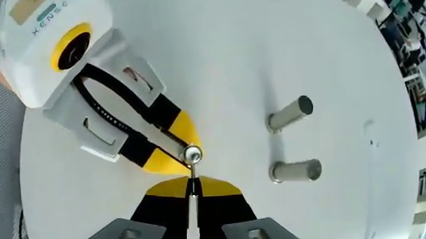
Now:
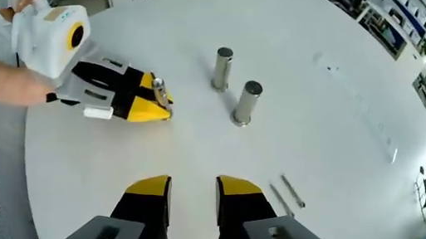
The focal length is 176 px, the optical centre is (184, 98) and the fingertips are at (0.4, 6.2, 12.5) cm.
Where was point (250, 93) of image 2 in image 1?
[308, 176]
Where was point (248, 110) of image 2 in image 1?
[293, 177]
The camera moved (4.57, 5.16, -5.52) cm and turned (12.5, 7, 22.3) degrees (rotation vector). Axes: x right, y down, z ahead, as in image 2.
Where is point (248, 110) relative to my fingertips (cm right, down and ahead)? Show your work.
In image 1: (293, 177)
Lens distortion: too large to triangulate
Estimated depth ≈ 18.8 cm
Right of the camera ≈ 7.2 cm
Down from the camera ≈ 1.4 cm
Offset = (right, down, depth) − fingertips = (7.2, 1.4, 18.8) − (0.4, 6.2, 12.5) = (6.8, -4.8, 6.3) cm
Between the fingers? no
